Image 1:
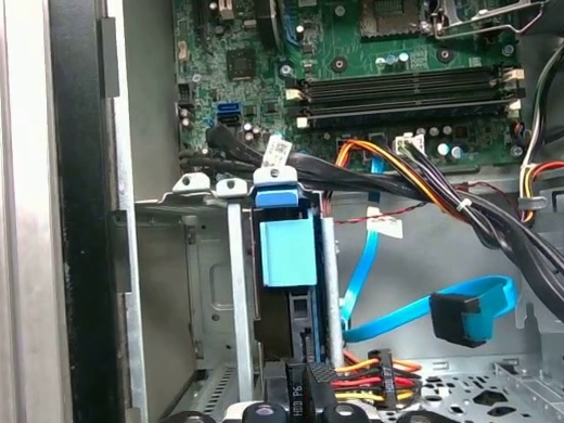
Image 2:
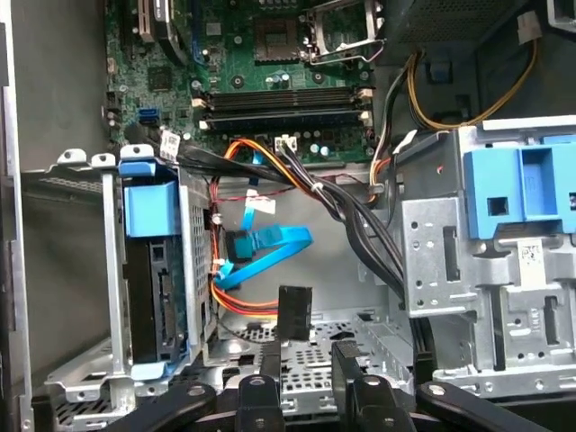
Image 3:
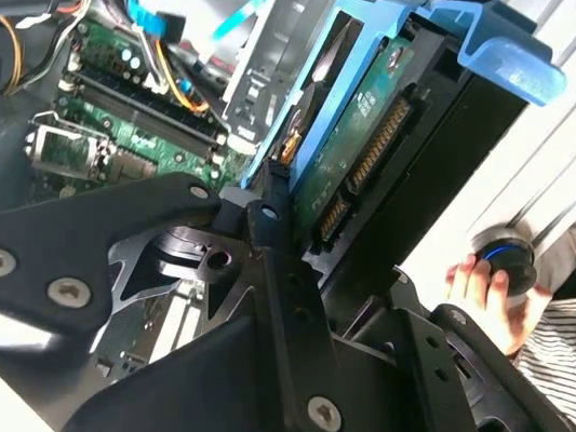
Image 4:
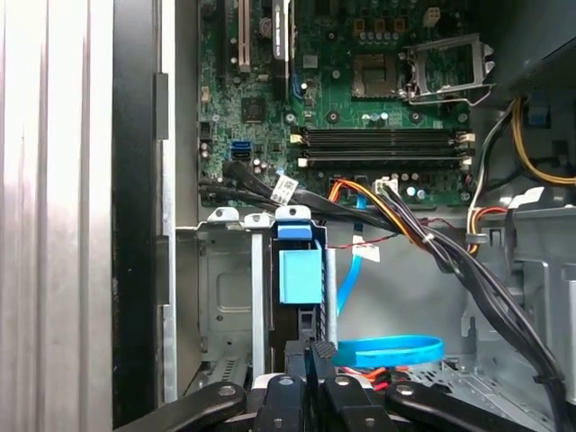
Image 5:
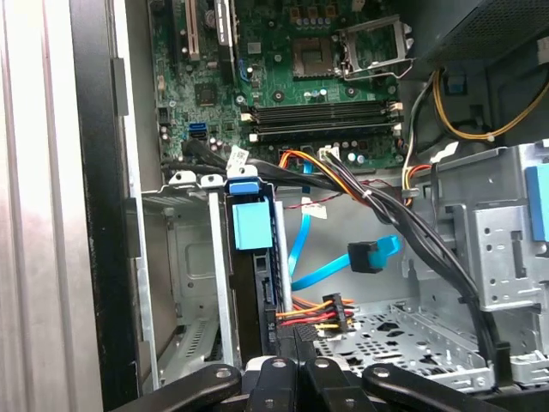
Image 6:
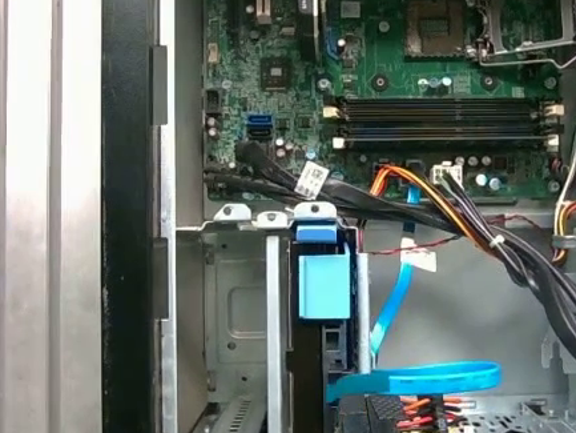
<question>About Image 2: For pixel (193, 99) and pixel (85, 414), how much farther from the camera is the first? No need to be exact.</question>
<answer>5 inches.</answer>
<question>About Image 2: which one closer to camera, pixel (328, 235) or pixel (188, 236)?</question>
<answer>Pixel (188, 236).</answer>
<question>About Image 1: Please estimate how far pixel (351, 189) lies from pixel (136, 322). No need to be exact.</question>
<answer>6 inches.</answer>
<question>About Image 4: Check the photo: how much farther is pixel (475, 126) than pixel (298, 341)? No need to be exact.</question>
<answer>6 inches.</answer>
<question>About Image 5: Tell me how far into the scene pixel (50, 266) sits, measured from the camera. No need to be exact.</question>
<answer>13 inches.</answer>
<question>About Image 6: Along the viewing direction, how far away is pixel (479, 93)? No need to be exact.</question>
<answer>14 inches.</answer>
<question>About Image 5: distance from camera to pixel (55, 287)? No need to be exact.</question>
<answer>13 inches.</answer>
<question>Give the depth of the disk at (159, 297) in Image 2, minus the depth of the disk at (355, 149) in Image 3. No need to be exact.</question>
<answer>3 inches.</answer>
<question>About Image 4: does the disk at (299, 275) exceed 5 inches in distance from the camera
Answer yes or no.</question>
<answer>Yes.</answer>
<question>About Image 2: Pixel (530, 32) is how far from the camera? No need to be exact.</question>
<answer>10 inches.</answer>
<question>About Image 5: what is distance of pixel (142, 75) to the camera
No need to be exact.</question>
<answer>12 inches.</answer>
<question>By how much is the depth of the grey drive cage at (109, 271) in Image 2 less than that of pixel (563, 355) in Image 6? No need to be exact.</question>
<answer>5 inches.</answer>
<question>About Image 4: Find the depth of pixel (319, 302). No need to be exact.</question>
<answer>7 inches.</answer>
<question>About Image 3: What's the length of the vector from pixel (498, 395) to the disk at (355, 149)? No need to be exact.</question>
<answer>3 inches.</answer>
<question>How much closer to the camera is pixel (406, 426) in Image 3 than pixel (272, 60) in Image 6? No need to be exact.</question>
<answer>11 inches.</answer>
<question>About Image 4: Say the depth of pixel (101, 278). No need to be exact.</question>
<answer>13 inches.</answer>
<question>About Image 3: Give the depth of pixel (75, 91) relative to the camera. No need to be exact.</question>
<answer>15 inches.</answer>
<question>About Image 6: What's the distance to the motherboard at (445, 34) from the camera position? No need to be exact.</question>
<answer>14 inches.</answer>
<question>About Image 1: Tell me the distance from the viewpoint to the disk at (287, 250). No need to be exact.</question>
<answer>7 inches.</answer>
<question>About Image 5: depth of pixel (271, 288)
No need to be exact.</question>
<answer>8 inches.</answer>
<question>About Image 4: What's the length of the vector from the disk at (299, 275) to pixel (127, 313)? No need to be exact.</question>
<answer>3 inches.</answer>
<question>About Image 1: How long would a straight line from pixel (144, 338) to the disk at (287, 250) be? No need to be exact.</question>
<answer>4 inches.</answer>
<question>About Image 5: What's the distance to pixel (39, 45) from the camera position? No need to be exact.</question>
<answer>14 inches.</answer>
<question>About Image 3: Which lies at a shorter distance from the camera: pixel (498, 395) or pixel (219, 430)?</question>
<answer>Pixel (219, 430).</answer>
